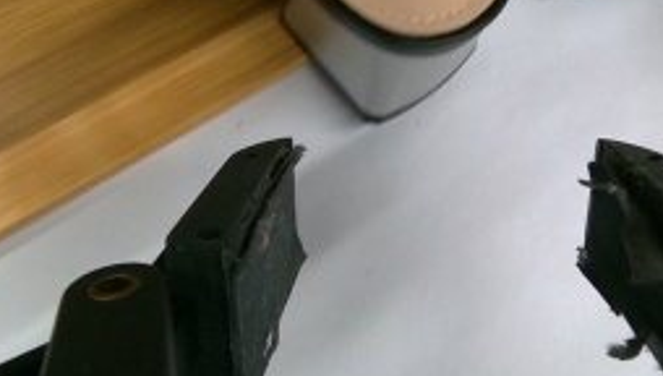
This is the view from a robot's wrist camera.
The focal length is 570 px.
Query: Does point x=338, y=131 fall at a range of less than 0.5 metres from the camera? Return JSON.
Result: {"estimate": true}
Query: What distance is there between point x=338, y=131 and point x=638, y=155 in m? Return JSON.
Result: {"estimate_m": 0.119}
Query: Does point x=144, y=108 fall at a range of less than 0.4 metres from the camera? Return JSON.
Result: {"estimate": true}
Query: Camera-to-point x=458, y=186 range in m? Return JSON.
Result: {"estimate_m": 0.195}
